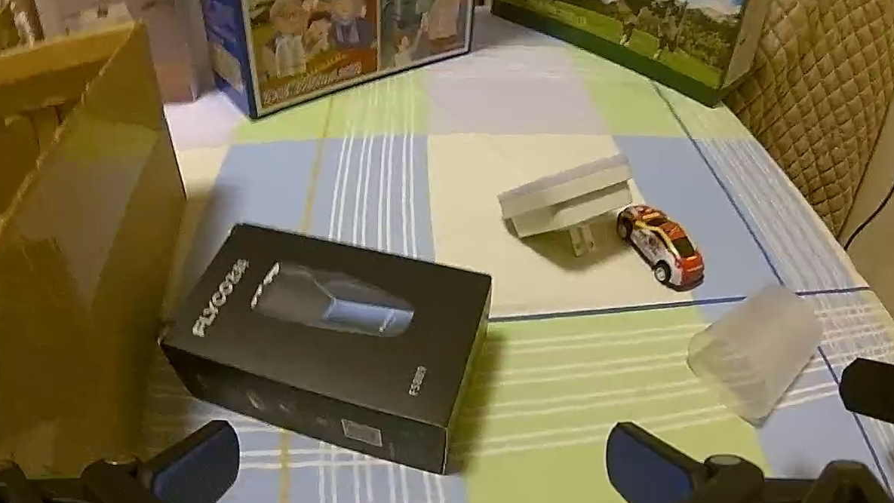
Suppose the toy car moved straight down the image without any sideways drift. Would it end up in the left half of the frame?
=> no
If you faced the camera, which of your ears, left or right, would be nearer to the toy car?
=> left
